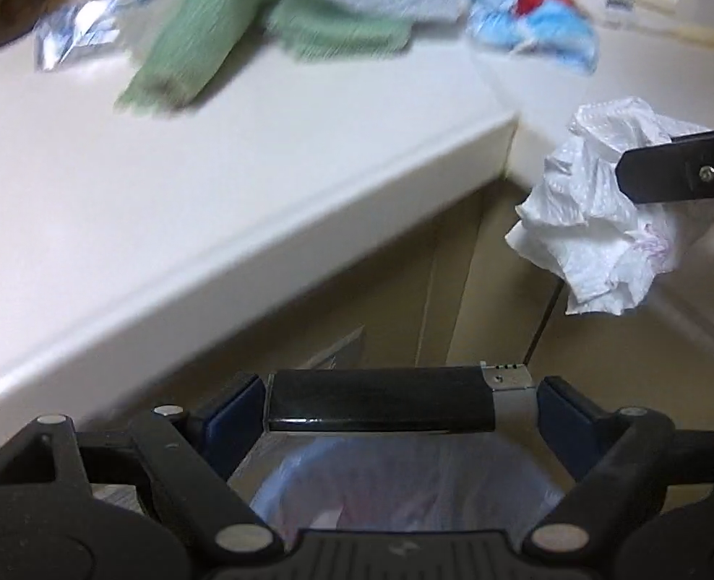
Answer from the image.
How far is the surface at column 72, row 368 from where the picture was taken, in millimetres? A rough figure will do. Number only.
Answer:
168
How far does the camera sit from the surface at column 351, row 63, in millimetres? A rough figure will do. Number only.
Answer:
284
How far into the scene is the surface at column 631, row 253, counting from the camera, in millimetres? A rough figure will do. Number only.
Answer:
165
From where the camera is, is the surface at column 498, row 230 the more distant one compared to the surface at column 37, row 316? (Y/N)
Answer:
Y
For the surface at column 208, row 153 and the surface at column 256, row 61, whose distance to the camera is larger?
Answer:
surface at column 256, row 61
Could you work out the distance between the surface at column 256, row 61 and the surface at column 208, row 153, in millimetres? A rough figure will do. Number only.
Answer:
89
